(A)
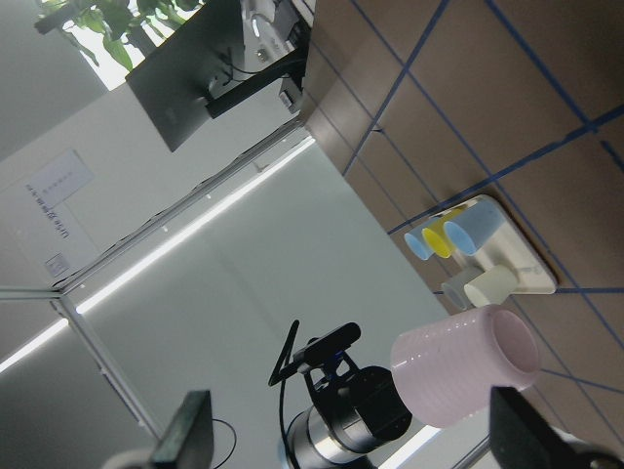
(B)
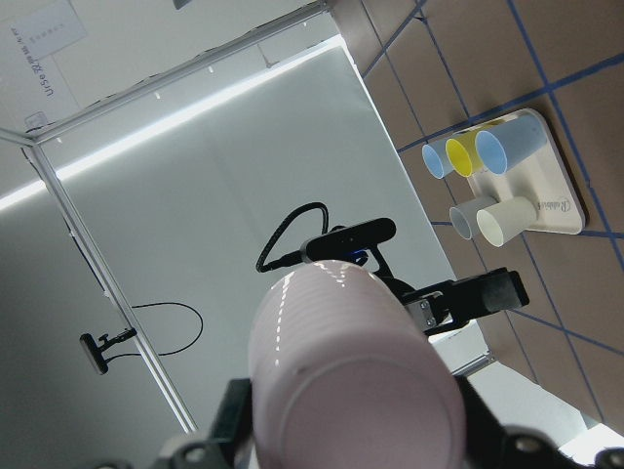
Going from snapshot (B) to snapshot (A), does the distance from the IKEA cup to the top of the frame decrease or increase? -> increase
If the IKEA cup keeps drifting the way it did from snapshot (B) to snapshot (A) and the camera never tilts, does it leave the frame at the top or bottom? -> bottom
